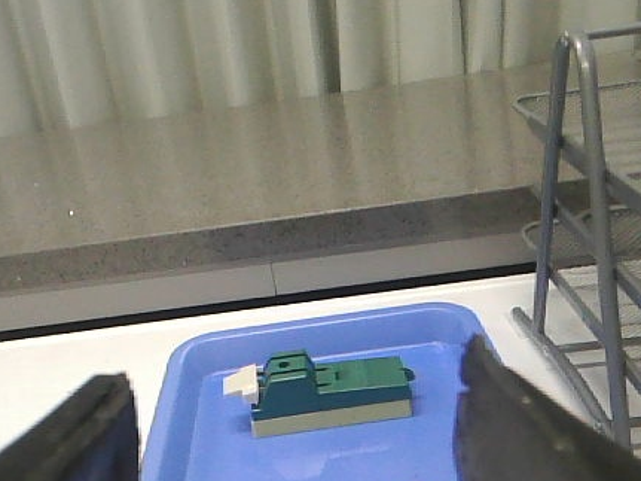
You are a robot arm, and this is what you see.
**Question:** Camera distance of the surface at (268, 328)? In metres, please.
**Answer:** Approx. 0.638m.

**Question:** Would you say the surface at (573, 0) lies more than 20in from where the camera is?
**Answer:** Yes.

